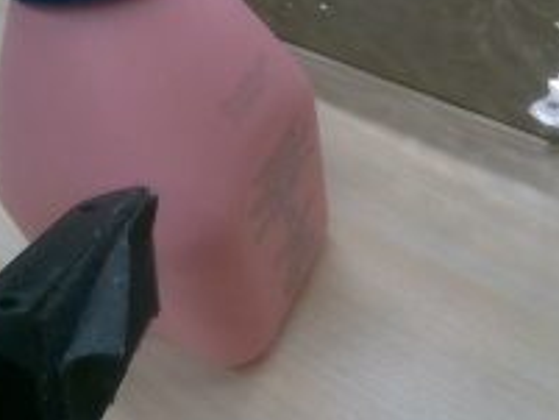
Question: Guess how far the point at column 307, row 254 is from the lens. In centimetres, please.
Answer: That's 18.6 centimetres.

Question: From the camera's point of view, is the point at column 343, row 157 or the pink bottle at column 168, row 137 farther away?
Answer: The point at column 343, row 157 is the more distant one.

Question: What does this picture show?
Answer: A pink bottle with faint printing on its side stands on a light wood-look surface, with a black gripper finger in front of it and a dark, shiny area at the upper right.

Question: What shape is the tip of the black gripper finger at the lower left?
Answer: It narrows to an angular, pointed tip.

